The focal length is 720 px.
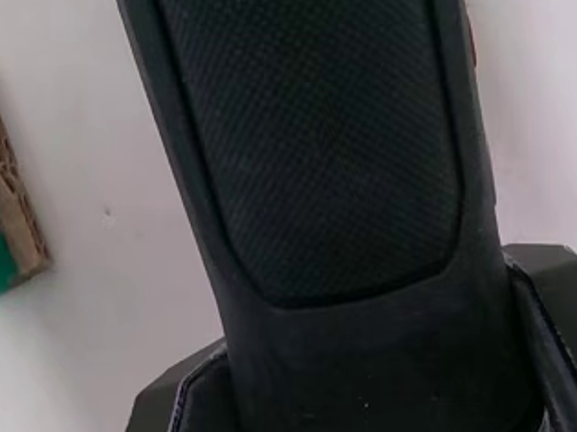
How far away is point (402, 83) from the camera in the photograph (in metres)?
0.066

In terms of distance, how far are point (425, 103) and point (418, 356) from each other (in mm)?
25

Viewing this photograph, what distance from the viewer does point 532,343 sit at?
7.4 centimetres

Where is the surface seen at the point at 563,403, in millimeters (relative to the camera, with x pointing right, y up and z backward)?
(26, -18, -67)

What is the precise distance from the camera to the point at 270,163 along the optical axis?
0.068m

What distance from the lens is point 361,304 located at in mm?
71

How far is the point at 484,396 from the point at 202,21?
46 mm

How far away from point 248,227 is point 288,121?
0.011 meters

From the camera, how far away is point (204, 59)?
6.6 cm

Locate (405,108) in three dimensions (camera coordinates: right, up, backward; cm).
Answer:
(1.1, 1.0, -6.6)

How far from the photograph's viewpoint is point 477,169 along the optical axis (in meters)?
0.070

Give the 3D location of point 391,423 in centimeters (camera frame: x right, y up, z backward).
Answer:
(1.1, -2.2, -7.3)

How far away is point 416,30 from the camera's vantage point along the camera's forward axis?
0.215ft

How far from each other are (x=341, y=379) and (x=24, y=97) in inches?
3.77

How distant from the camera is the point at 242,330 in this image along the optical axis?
0.248 ft

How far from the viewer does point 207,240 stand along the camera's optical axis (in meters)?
0.073

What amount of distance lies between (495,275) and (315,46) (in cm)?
3.0
